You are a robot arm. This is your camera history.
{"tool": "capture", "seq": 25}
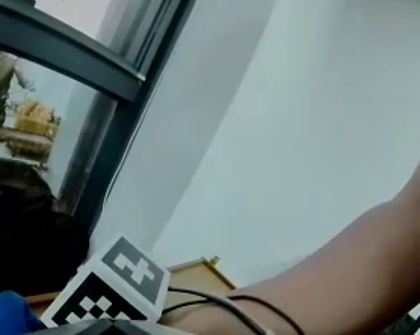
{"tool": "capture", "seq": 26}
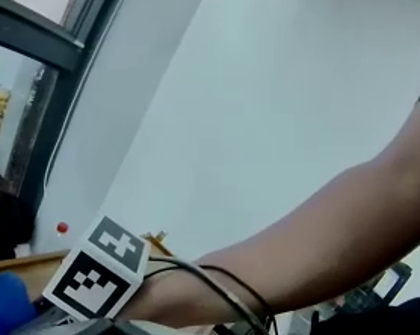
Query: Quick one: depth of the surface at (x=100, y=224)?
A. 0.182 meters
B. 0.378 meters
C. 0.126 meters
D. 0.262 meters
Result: A. 0.182 meters
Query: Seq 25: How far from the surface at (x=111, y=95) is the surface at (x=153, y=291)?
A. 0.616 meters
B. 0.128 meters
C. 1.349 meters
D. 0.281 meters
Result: A. 0.616 meters
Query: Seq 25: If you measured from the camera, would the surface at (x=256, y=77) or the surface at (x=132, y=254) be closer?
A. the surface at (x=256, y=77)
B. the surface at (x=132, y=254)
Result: B. the surface at (x=132, y=254)
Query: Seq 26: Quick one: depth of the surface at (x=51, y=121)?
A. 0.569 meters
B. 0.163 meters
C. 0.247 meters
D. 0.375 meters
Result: A. 0.569 meters
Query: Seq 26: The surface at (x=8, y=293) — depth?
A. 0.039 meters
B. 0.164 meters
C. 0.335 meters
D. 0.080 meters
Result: B. 0.164 meters
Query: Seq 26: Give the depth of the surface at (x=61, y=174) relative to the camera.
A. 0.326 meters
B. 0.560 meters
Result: B. 0.560 meters
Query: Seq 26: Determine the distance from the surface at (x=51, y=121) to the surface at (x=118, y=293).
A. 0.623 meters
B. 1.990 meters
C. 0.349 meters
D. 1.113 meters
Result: A. 0.623 meters
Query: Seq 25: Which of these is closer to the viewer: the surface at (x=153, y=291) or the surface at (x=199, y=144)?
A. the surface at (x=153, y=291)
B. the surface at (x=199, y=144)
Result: A. the surface at (x=153, y=291)
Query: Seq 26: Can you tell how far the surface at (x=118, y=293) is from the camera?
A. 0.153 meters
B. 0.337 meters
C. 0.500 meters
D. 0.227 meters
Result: A. 0.153 meters
